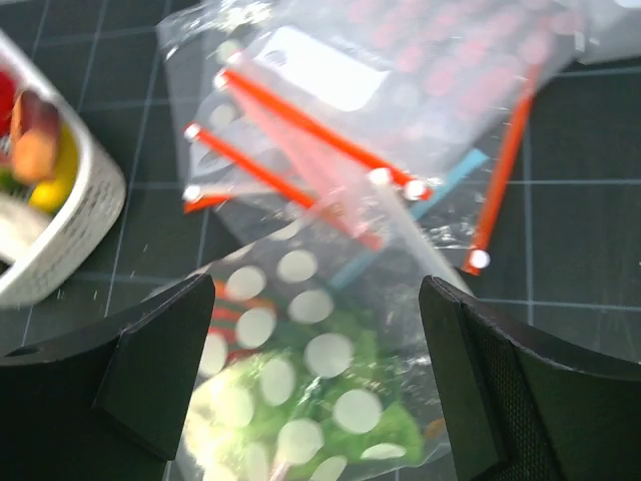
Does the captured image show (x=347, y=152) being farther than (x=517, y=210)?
Yes

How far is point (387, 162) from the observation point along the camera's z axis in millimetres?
368

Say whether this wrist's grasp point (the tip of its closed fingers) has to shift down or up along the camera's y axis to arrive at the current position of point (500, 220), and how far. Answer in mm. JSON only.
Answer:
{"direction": "up", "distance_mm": 35}

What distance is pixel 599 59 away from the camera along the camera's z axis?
0.36 meters

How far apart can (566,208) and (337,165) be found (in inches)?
8.17

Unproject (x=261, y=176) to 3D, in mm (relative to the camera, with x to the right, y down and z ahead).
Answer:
(-61, -64, 399)

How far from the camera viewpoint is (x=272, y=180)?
394 mm

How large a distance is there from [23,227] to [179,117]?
0.20m

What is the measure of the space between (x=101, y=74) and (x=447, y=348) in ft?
1.85

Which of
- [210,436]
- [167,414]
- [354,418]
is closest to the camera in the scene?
[167,414]

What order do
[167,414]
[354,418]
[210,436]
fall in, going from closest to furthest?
[167,414]
[354,418]
[210,436]

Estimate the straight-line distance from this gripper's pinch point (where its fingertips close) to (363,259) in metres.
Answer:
0.21

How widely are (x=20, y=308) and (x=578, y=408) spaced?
0.55 meters

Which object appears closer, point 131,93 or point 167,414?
point 167,414

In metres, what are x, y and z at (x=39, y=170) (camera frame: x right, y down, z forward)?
(-0.238, -0.058, 0.327)

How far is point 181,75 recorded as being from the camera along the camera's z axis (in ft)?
1.54

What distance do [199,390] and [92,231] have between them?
234mm

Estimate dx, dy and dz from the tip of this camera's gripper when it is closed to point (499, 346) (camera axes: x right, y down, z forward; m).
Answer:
(0.043, 0.006, -0.061)

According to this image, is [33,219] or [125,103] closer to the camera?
[33,219]

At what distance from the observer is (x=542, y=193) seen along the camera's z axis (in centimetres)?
34.6

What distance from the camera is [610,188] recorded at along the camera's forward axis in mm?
334

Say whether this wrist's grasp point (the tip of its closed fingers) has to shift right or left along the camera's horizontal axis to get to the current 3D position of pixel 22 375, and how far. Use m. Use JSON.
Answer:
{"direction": "left", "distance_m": 0.039}

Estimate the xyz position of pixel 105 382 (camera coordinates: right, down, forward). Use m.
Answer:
(-0.042, 0.028, 0.076)

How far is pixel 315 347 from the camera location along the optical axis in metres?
0.25

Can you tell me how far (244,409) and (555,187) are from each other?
31.5cm

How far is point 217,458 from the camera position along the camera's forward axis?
275 mm

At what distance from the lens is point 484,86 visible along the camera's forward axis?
1.204 feet
